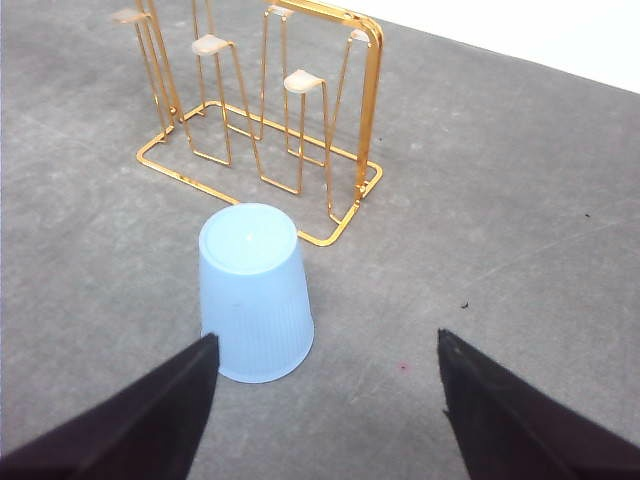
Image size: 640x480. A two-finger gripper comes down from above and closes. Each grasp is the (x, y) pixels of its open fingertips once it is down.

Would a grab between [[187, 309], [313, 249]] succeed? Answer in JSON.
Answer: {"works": true}

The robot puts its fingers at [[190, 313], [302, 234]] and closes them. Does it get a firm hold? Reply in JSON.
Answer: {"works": true}

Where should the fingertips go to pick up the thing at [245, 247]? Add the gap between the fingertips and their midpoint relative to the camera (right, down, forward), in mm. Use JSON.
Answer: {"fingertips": [[181, 288], [318, 271]], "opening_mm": 83, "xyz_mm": [-47, 25, 278]}

